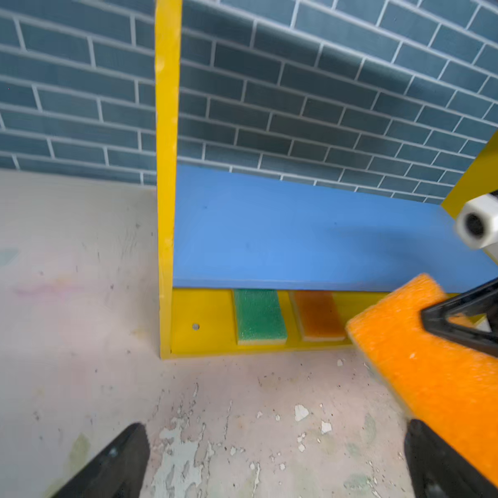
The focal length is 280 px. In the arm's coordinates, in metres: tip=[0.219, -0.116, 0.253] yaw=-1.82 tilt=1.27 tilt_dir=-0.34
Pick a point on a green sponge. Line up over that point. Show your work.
Green sponge: at (257, 308)
Spot straight below the gripper: below the picture
Offset right in the picture ≈ 0.045 m
Offset up in the picture ≈ 0.223 m
Picture right, in the arm's axes = (cos(yaw), sin(yaw)) = (cos(-1.82), sin(-1.82)) = (-0.247, -0.969)
Picture up, in the arm's axes = (-sin(yaw), cos(yaw)) = (0.969, -0.247)
Move = offset right × picture right + offset up × picture up = 0.045 × (-0.247, -0.969) + 0.223 × (0.969, -0.247) = (0.205, -0.099) m
Goal = tip + move = (0.219, -0.116) + (0.205, -0.099) = (0.424, -0.215) m
Distance to move = √(0.205² + (-0.099)²) = 0.228 m
Lined up before the move (within 0.02 m)? 0.228 ≥ 0.02, so no
